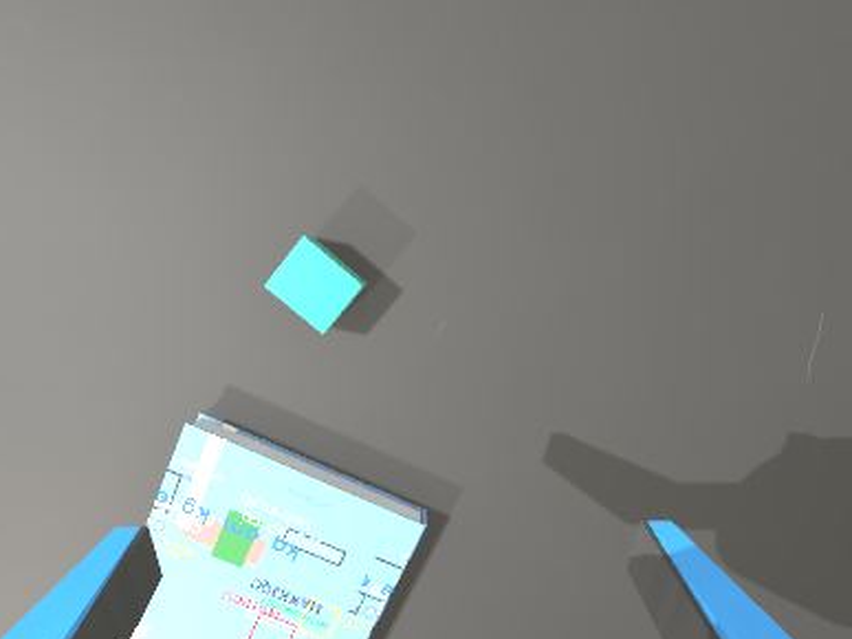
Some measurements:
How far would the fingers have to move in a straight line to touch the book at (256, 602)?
Around 17.7 centimetres to the book at (256, 602).

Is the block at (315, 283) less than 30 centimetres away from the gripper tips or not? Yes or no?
yes

